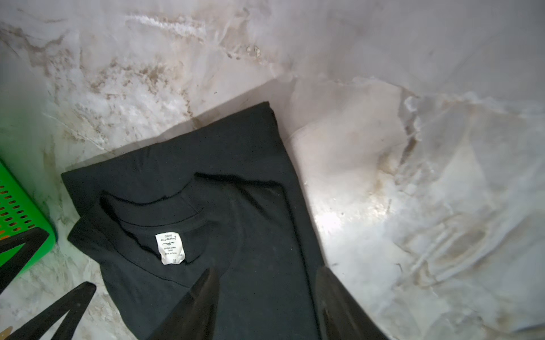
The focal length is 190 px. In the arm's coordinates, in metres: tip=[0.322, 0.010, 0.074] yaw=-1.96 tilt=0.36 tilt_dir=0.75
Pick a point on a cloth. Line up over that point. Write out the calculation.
Cloth: at (230, 220)
Going straight down, the gripper lands at: (291, 220)
Error right in the picture ≈ -0.051 m
Error up in the picture ≈ -0.009 m
Picture right, in the arm's axes = (cos(yaw), sin(yaw)) = (cos(-1.96), sin(-1.96)) = (-0.379, -0.925)
Picture up, in the arm's axes = (-sin(yaw), cos(yaw)) = (0.925, -0.379)
Move = error right × picture right + error up × picture up = -0.051 × (-0.379, -0.925) + (-0.009) × (0.925, -0.379) = (0.011, 0.051) m
Target = tip + move = (0.322, 0.010) + (0.011, 0.051) = (0.333, 0.061) m
Length of the move = √(0.011² + 0.051²) = 0.052 m
Already lined up (within 0.02 m)? 0.052 ≥ 0.02, so no
